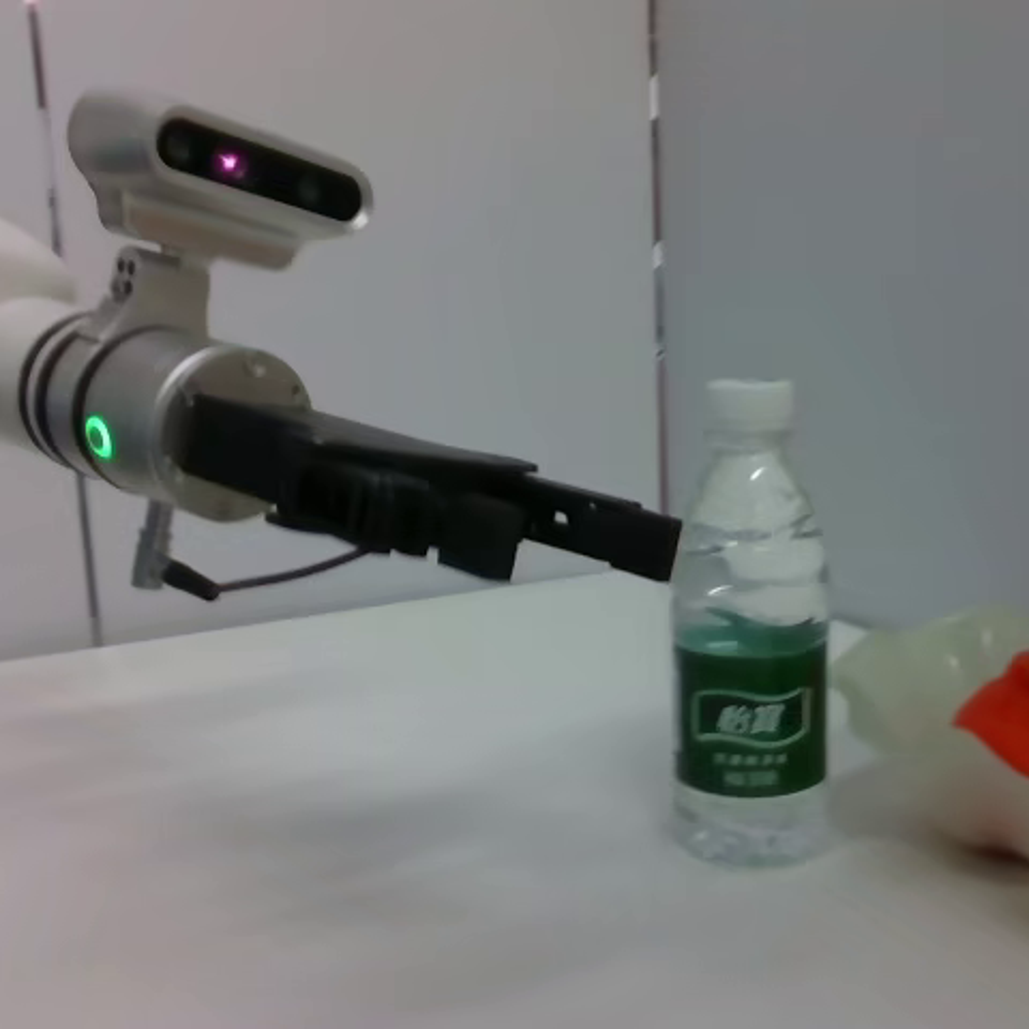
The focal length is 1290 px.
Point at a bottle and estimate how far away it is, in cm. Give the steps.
Position in the image: (753, 631)
Edge pixels: (751, 382), (751, 865)
Size in the image = 865 − 382 = 483 px
Real size ≈ 17.8 cm
Depth = focal length × real size / size in the image = 1290 × 17.8 / 483 = 47.5 cm
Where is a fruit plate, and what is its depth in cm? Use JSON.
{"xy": [905, 676], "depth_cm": 57.6}
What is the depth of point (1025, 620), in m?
0.613
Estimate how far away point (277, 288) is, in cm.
85.5
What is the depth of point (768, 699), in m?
0.470
